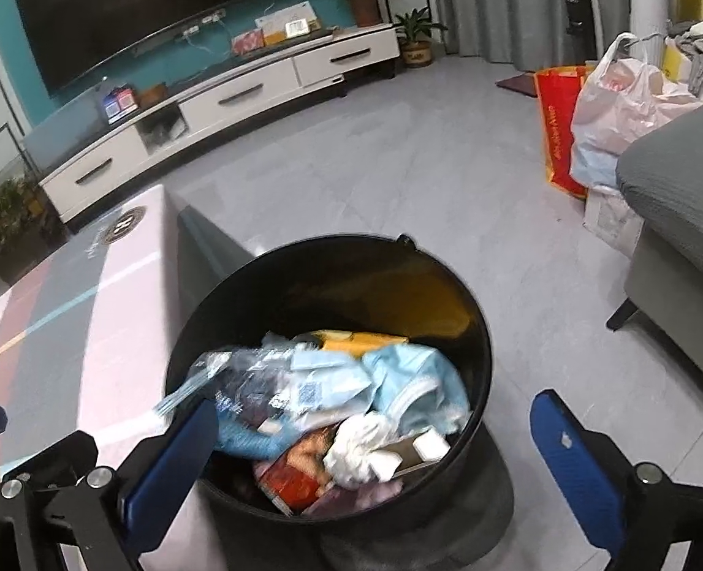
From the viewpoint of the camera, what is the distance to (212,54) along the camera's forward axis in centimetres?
164.6

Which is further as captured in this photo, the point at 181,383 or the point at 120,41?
the point at 120,41

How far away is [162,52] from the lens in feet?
4.944

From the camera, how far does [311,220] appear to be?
1106 millimetres

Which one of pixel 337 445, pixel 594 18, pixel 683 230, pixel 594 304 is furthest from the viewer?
pixel 594 18

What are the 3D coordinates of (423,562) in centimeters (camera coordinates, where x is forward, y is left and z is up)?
(25.8, -5.8, -24.0)

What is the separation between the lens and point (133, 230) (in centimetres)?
44.4

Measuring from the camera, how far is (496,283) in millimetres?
777

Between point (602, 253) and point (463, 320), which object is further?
point (602, 253)

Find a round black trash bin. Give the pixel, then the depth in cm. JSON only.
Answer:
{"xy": [480, 344], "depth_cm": 21.9}

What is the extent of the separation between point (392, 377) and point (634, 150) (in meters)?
0.495

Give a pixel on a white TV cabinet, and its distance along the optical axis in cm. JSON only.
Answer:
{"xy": [224, 117], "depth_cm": 166.4}

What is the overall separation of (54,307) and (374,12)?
2.147 meters

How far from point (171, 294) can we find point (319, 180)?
39.15 inches

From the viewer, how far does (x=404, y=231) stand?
97.2 cm

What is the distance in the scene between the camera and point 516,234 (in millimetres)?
865

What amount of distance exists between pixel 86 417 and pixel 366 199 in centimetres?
98.4

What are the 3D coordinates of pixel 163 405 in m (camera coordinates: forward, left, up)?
(0.219, 0.126, -0.079)

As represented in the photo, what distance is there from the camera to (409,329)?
320 millimetres
